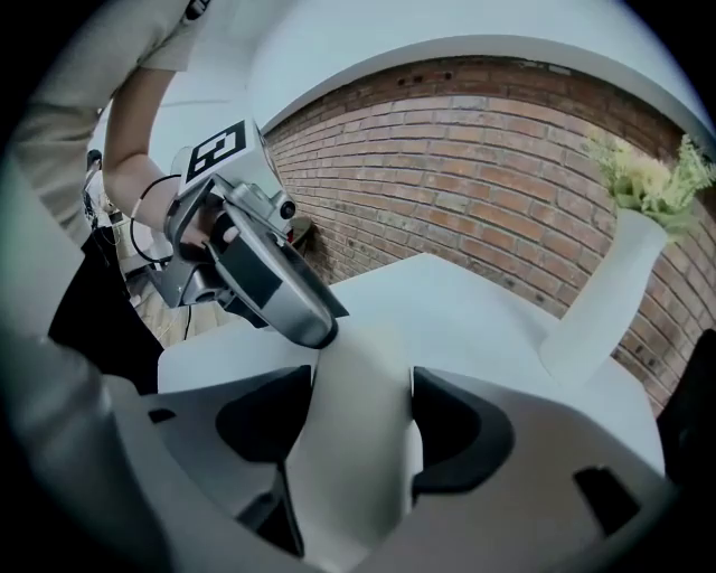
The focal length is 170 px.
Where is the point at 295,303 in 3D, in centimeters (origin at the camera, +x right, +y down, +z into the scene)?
(-3.4, 0.9, 8.5)

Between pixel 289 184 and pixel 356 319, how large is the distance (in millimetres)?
1478

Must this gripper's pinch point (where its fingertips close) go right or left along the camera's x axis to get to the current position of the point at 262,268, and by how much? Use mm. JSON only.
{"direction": "left", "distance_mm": 45}

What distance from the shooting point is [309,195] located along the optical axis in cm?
106.7

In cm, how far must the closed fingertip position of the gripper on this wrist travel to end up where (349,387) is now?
4.5

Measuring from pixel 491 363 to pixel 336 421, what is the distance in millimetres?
195

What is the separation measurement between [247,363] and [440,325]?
0.241 metres

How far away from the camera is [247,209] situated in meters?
0.097

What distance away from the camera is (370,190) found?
0.714 meters

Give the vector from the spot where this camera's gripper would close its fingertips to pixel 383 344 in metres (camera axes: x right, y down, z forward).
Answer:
(0.032, 0.012, 0.079)

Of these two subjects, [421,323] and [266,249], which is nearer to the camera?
[266,249]

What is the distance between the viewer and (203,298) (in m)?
0.109

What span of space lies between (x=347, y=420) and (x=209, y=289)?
14.5cm

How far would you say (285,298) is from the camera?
84mm

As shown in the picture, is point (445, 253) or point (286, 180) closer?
point (445, 253)

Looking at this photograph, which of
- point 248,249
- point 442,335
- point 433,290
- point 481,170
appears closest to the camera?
point 248,249

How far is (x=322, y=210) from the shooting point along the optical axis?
1008 millimetres

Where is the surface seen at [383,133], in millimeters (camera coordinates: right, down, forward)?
(92, -643, 566)

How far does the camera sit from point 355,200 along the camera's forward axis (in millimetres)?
797

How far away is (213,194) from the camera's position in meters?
0.076

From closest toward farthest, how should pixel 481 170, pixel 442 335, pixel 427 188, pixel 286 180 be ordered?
pixel 442 335 → pixel 481 170 → pixel 427 188 → pixel 286 180

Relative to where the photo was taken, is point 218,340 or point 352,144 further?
point 352,144

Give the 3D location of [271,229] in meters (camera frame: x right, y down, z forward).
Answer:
(-0.080, -0.050, 0.136)

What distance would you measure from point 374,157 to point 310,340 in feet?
2.687

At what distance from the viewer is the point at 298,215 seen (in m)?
1.253

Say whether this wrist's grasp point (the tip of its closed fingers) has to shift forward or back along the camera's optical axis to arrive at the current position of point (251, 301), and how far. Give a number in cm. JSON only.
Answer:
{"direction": "back", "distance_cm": 2.4}

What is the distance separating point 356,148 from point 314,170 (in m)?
0.386
